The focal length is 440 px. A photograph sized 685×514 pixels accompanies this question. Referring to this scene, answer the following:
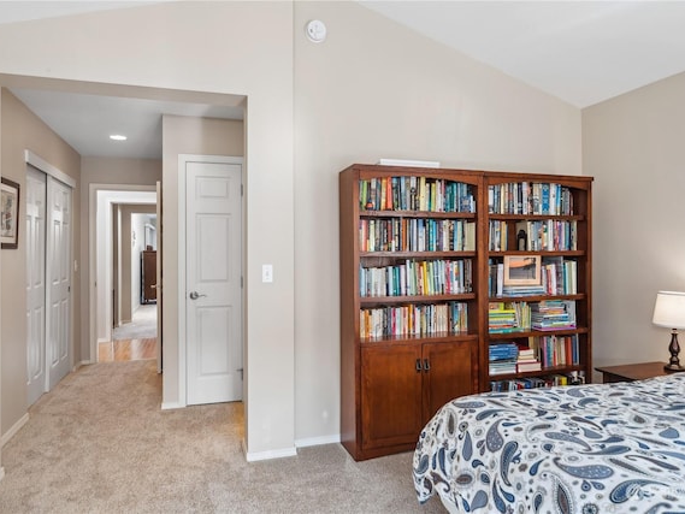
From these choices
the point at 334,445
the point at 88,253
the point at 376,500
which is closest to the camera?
the point at 376,500

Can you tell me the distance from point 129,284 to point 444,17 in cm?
758

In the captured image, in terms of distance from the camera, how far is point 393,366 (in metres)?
2.73

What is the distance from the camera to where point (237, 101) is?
107 inches

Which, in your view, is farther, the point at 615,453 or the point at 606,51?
the point at 606,51

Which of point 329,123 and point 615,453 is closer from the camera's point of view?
point 615,453

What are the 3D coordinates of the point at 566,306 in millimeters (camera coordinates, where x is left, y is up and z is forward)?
(-1650, -365, 3321)

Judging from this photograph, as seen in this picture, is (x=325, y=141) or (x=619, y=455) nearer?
(x=619, y=455)

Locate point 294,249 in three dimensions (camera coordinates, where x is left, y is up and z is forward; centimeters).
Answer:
(31, 5, 283)

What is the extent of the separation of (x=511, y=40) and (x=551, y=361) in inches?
89.1

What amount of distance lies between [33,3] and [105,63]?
1.28ft

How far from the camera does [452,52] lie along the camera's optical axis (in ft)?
10.6

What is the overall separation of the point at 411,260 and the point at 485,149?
108 cm

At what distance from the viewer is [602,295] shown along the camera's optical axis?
346 cm

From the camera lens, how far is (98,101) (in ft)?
10.8

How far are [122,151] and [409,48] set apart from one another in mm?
3289

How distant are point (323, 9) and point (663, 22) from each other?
198 cm

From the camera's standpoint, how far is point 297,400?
288 centimetres

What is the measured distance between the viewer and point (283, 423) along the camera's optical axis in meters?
2.73

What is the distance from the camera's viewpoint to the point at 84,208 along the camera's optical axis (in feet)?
16.0

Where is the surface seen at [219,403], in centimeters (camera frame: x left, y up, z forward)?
(105, -125, 374)

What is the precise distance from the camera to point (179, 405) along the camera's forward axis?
3628 mm

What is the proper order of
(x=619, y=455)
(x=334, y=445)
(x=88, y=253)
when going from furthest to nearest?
(x=88, y=253)
(x=334, y=445)
(x=619, y=455)
